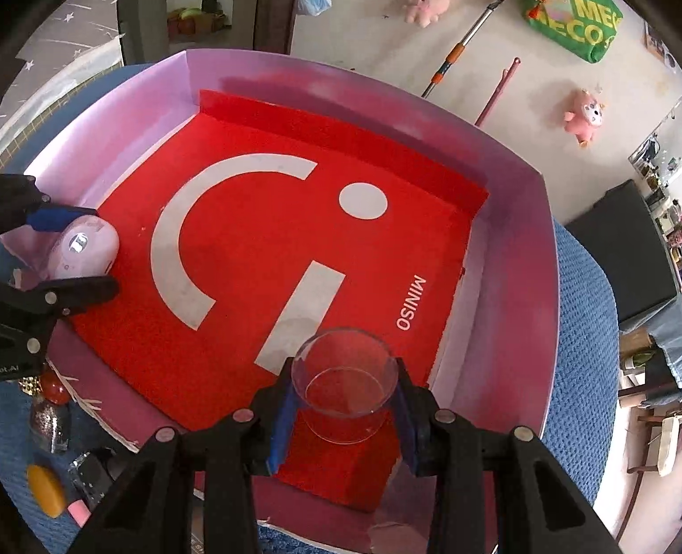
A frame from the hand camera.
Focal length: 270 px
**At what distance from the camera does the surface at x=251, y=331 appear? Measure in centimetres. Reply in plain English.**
The estimated depth of the surface at x=251, y=331 from the camera is 12.3 centimetres.

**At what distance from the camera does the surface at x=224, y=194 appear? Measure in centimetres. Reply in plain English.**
From where the picture was taken, the surface at x=224, y=194 is about 15.4 centimetres away.

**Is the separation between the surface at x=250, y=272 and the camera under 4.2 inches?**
No

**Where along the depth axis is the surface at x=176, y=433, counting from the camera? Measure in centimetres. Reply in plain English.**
Looking through the camera, the surface at x=176, y=433 is about 6.2 centimetres away.

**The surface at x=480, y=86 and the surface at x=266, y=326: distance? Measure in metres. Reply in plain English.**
The estimated distance from the surface at x=266, y=326 to the surface at x=480, y=86 is 1.146 metres.

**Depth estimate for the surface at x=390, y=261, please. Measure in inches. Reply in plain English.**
In this image, the depth of the surface at x=390, y=261 is roughly 6.0 inches.

